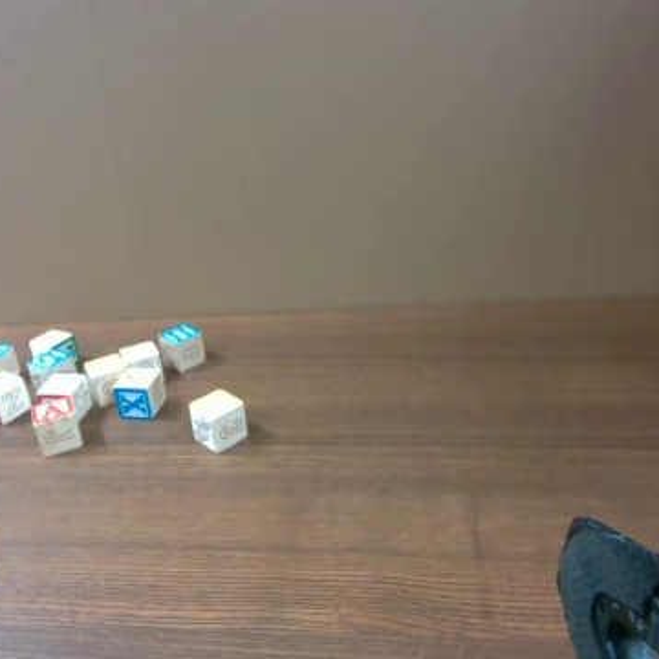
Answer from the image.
teleop here, will the pale cube at (140,387) fit between the pads at 20 millimetres open?
1. No
2. Yes
1
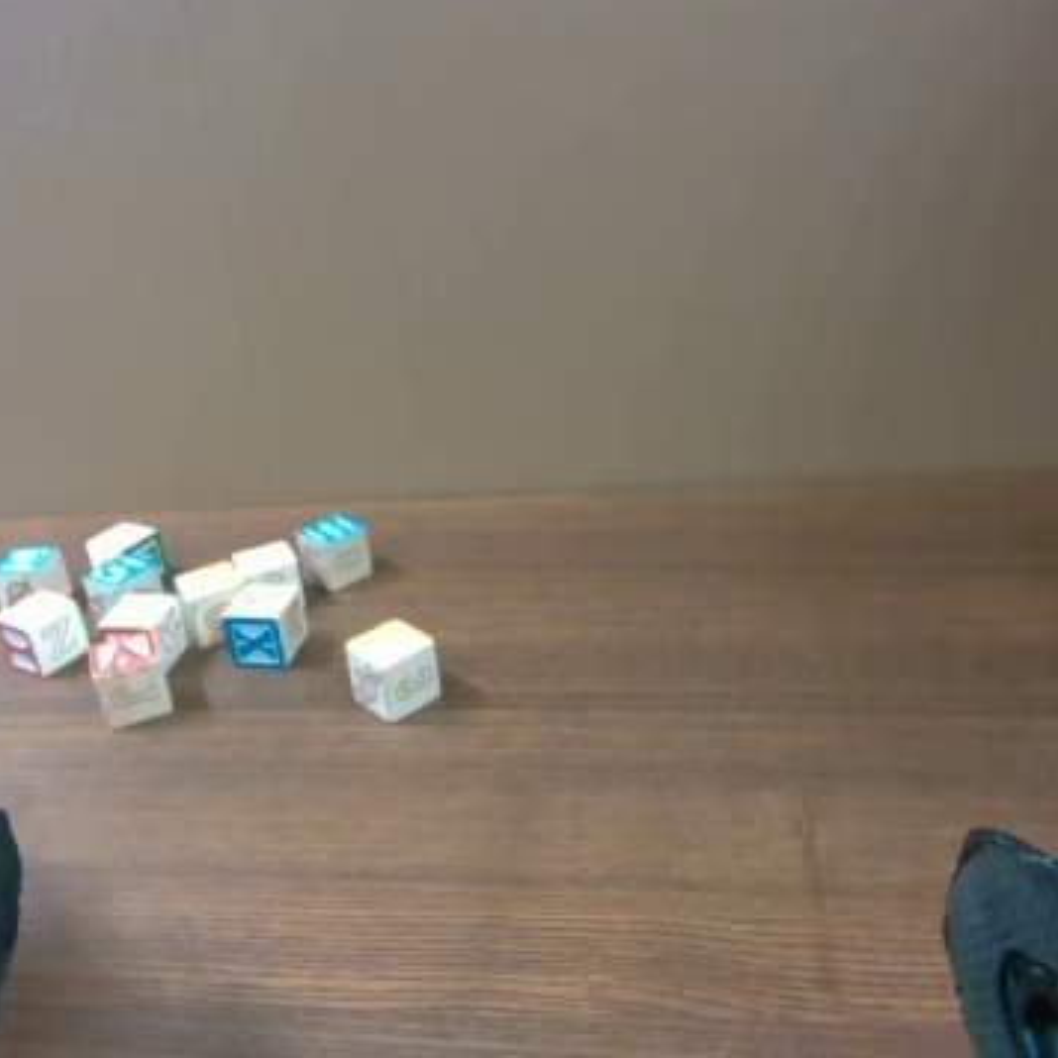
teleop here, will the bird cube at (265,622) fit between the pads at 90 millimetres open?
1. No
2. Yes
2
